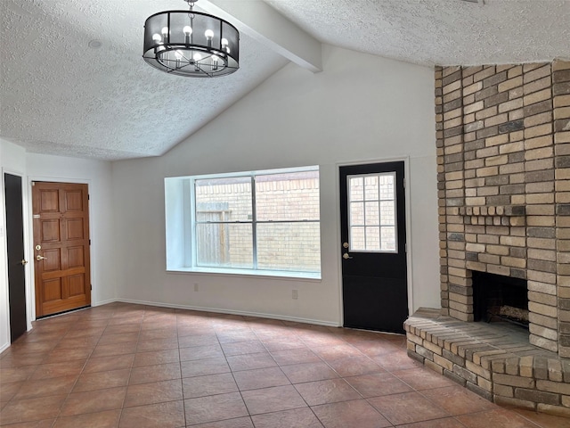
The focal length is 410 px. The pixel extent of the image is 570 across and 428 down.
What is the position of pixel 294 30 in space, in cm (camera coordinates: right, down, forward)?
(9, -184, 407)

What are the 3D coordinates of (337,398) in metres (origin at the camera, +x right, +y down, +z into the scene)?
(0.38, 1.34, 2.95)

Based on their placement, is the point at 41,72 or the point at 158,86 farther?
the point at 158,86

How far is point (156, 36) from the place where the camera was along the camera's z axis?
2.44 m

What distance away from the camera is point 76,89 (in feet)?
12.9

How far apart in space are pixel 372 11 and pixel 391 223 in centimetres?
220

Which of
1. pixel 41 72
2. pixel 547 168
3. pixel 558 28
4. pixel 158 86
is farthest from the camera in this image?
pixel 158 86

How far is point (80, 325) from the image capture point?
510 cm

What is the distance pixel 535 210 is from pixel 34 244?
5.76 meters

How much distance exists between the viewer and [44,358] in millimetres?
3928

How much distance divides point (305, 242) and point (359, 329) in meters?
1.35

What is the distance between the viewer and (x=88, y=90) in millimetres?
3996

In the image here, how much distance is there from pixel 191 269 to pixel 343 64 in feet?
11.5

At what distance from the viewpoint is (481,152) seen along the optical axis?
3.43 m

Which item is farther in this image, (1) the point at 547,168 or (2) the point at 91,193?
(2) the point at 91,193

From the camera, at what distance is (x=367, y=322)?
453 centimetres

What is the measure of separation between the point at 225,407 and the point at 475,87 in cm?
324

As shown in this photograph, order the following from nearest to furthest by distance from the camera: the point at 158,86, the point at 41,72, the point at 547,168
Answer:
1. the point at 547,168
2. the point at 41,72
3. the point at 158,86

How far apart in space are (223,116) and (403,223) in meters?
2.74

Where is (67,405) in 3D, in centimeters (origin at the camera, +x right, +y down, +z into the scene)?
(-159, 139, 296)

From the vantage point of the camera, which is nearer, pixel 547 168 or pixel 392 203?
pixel 547 168

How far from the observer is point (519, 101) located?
3068 millimetres

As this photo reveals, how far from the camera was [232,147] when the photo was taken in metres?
5.36
